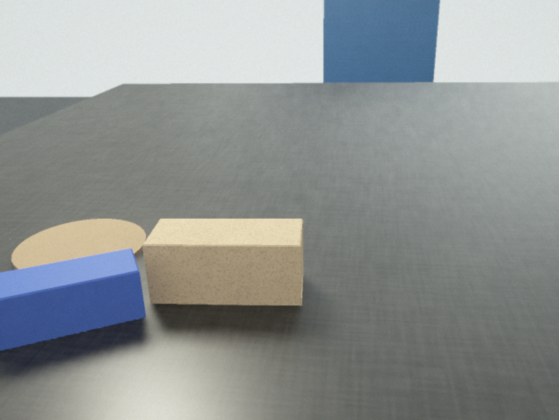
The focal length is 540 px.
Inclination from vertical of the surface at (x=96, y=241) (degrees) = 90
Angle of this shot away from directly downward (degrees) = 67
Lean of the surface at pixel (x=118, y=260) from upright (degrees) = 90
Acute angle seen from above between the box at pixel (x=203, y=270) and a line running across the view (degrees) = 4
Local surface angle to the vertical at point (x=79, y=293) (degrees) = 0
